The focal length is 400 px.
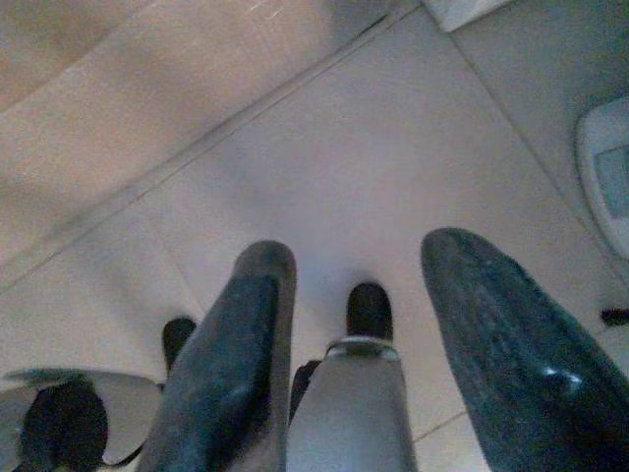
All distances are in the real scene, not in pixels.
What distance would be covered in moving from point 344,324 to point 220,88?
39.4 cm

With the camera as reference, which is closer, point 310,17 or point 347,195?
point 310,17

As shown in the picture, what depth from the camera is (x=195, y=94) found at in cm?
50.7

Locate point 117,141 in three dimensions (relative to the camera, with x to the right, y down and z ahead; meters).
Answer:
(-0.254, -0.113, 0.505)

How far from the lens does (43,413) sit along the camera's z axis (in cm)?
30.0

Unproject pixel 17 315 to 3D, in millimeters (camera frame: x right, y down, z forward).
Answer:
(-536, 153, 705)

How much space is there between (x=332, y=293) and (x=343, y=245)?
0.262 feet

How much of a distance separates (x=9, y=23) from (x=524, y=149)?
2.037ft

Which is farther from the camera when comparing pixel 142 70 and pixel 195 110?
pixel 195 110

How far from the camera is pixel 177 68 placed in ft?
1.431

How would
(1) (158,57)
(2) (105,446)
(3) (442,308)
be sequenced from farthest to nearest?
(1) (158,57) > (2) (105,446) > (3) (442,308)

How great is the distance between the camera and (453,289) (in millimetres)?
78

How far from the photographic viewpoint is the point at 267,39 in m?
0.481

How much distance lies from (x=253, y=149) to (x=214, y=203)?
0.351 ft

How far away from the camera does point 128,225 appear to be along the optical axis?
680mm

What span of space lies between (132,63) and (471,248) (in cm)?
41.7

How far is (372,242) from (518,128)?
0.278m

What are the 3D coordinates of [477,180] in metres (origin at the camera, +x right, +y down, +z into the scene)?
(0.244, -0.075, 0.606)

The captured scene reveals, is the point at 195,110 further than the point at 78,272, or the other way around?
the point at 78,272

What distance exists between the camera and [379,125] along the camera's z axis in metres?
0.623

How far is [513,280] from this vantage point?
6.8 cm

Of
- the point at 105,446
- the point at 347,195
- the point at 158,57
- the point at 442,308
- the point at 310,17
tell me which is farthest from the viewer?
the point at 347,195

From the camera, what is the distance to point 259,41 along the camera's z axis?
1.562 feet
